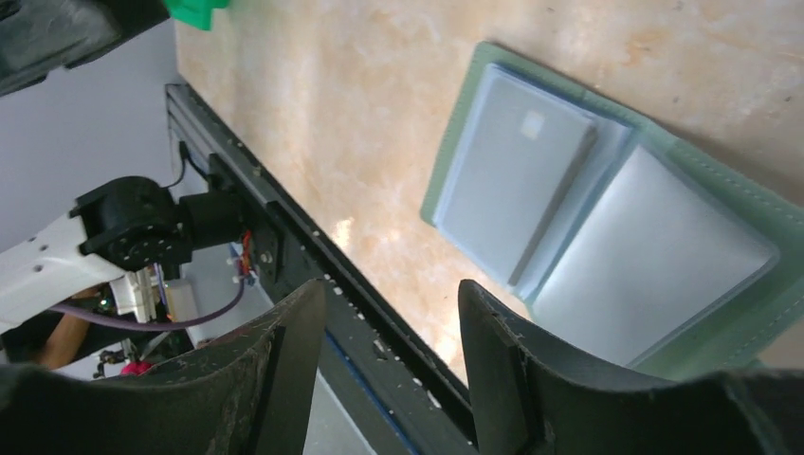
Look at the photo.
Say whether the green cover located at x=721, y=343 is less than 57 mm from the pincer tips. No.
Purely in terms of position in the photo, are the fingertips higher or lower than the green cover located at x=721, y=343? Higher.
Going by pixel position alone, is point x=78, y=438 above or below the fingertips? Below.
